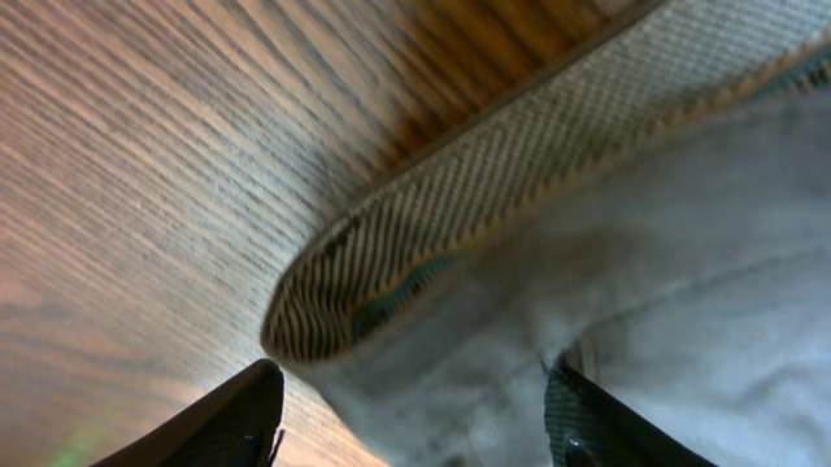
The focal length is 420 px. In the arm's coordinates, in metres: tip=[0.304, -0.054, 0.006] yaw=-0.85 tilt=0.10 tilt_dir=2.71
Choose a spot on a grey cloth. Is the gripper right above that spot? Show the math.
Grey cloth: pixel (668, 265)
Where the gripper would land: (413, 378)
Gap right in the image ≈ 0.052 m
Gap up in the image ≈ 0.029 m
Image right, in the arm's axes = (cos(yaw), sin(yaw)) = (cos(-0.85), sin(-0.85)) = (0.660, -0.751)
Image up, in the arm's axes = (-sin(yaw), cos(yaw)) = (0.751, 0.660)
Move = gap right × image right + gap up × image up = 0.052 × (0.660, -0.751) + 0.029 × (0.751, 0.660) = (0.056, -0.020) m
Goal = tip + move = (0.304, -0.054) + (0.056, -0.020) = (0.360, -0.074) m
Length of the move = √(0.056² + (-0.020)²) = 0.059 m
Lined up (within 0.02 m)? 0.059 ≥ 0.02, so no
